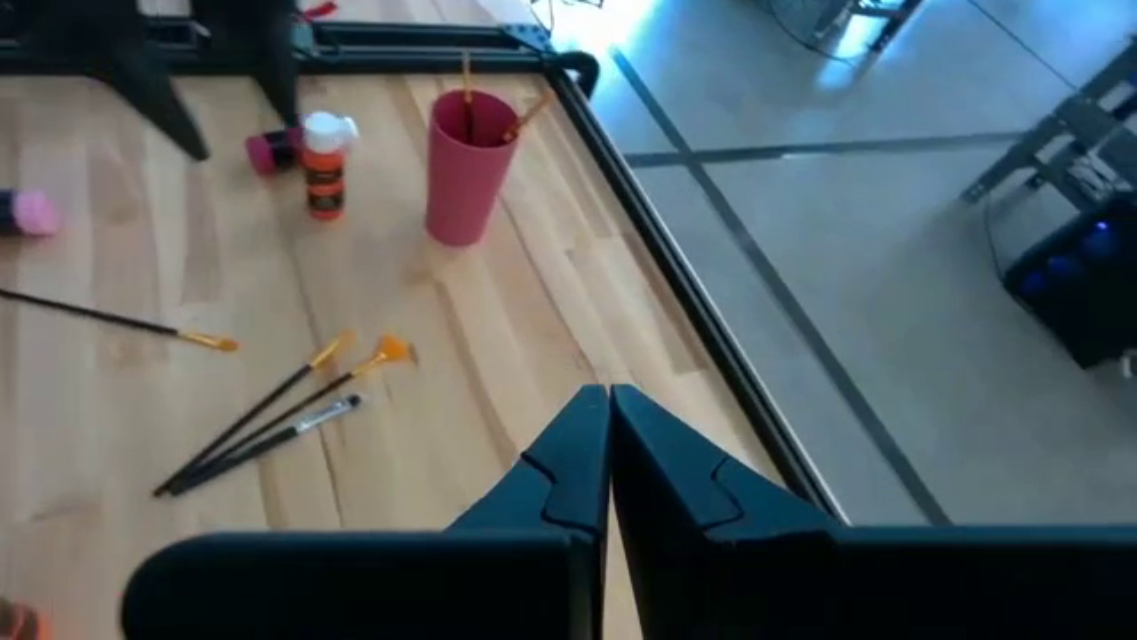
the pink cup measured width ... 67 millimetres
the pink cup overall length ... 137 millimetres
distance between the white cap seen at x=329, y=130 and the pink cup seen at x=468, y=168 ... 114 millimetres
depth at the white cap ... 464 millimetres
